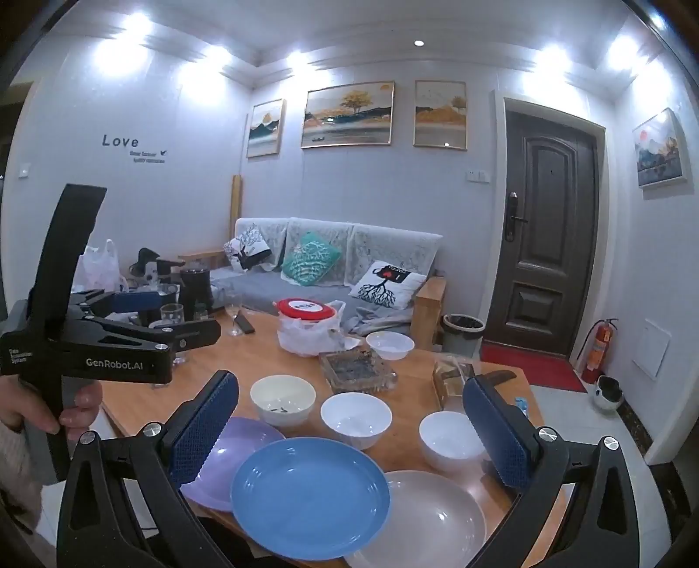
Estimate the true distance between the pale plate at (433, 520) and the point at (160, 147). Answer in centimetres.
250.0 cm.
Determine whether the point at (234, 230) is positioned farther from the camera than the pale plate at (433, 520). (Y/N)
Y.
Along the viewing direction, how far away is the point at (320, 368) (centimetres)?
67.7 cm.
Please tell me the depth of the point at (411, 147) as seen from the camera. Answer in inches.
68.6 in.
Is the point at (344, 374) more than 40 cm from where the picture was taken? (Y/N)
Y.
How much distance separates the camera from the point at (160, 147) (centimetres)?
148.0 cm.
